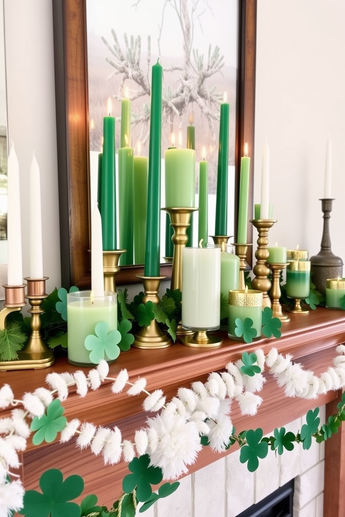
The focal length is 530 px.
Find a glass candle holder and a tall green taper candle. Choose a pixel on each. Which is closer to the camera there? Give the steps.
Glass candle holder: at (87, 321), depth ≈ 68.7 cm
Tall green taper candle: at (154, 177), depth ≈ 78.6 cm
Comparison: 68.7 < 78.6
Answer: glass candle holder
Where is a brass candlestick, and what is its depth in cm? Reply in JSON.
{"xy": [262, 259], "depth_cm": 97.1}
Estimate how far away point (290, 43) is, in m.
1.212
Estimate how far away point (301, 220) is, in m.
1.283
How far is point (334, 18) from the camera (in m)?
1.340
